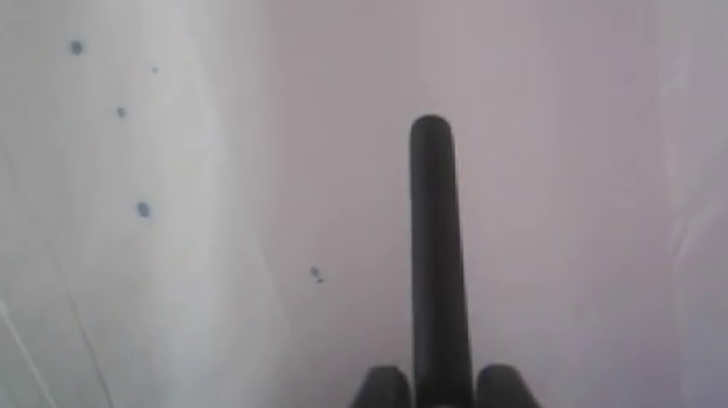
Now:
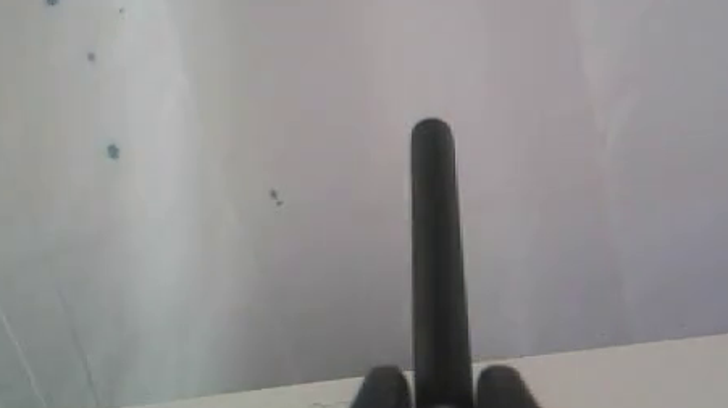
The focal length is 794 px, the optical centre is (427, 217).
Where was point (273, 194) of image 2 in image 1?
[314, 271]
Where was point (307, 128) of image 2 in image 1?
[355, 205]
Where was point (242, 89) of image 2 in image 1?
[286, 161]
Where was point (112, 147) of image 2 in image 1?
[142, 205]
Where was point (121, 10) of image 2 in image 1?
[154, 66]
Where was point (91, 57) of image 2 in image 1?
[120, 112]
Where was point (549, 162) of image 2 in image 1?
[621, 261]
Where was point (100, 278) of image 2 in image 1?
[128, 329]
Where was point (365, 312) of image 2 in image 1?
hidden
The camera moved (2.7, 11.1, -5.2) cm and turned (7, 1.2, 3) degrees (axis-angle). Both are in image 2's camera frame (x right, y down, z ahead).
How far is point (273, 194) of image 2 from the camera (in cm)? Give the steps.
In image 1: (314, 271)
Lens distortion: small
With the camera's turn undone = (314, 271) rotated by (-7, -1.2, -3) degrees = (301, 377)
Parallax in y = 377 - 194 = 183 px
Pixels from centre = 377 - 217 = 160 px
Depth = (focal length × move down - pixels from centre × move ahead) / parallax = (794 × 11.1 - 160 × (-5.2)) / 183 = (8813.4 - (-832)) / 183 = 9645.4 / 183 = 52.7 cm
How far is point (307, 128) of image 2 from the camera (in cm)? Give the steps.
In image 1: (355, 205)
Lens distortion: small
With the camera's turn undone = (355, 205) rotated by (-7, -1.2, -3) degrees = (340, 307)
Parallax in y = 307 - 128 = 179 px
Pixels from centre = 307 - 217 = 90 px
Depth = (focal length × move down - pixels from centre × move ahead) / parallax = (794 × 11.1 - 90 × (-5.2)) / 179 = (8813.4 - (-468)) / 179 = 9281.4 / 179 = 51.9 cm
